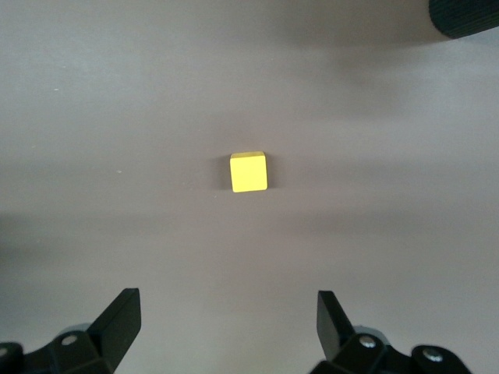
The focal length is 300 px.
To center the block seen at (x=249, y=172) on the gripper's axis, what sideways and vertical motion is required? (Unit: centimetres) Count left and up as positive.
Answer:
-1.1, 5.1
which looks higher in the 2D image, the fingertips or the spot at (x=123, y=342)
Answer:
the fingertips
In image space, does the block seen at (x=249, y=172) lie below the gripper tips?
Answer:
no
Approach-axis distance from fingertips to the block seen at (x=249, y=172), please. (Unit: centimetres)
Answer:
26.9
